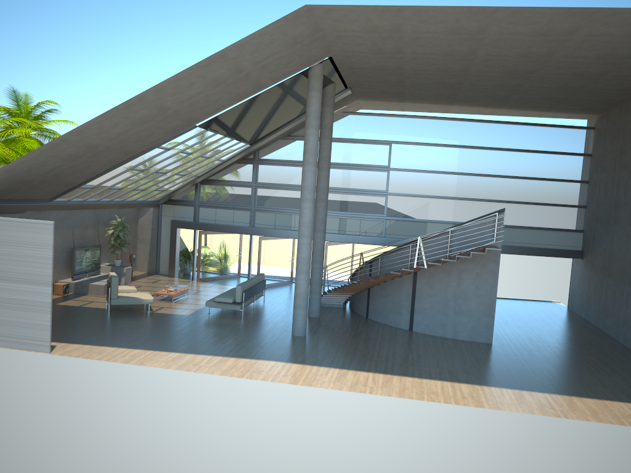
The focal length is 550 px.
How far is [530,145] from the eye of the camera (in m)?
19.7

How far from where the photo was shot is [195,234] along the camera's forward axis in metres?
21.5

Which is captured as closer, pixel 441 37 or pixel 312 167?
pixel 441 37

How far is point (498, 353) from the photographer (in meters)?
13.7

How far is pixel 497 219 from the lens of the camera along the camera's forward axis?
562 inches

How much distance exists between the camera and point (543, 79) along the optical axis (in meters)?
14.5

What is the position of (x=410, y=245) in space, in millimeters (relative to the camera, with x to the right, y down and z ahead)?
(2418, 228, 13970)

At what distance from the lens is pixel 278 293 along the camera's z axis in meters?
19.8

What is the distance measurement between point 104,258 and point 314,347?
10.6 m

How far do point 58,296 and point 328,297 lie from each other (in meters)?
8.39

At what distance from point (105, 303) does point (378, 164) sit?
10352mm

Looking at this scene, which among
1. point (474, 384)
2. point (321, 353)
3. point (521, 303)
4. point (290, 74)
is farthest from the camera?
point (521, 303)

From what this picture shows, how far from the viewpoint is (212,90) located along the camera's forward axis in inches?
483

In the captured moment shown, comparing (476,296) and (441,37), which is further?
(476,296)

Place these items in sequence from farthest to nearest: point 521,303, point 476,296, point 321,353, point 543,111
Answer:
point 521,303 → point 543,111 → point 476,296 → point 321,353

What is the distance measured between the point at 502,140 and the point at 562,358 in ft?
29.2

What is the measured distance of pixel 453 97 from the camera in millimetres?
17884

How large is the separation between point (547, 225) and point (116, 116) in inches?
606

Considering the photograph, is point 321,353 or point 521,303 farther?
point 521,303

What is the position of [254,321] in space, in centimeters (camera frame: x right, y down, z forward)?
(-170, 239, 1532)

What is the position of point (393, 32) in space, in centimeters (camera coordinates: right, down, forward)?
(162, -423, 1136)

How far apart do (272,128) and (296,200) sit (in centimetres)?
331

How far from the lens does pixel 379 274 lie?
48.2 ft
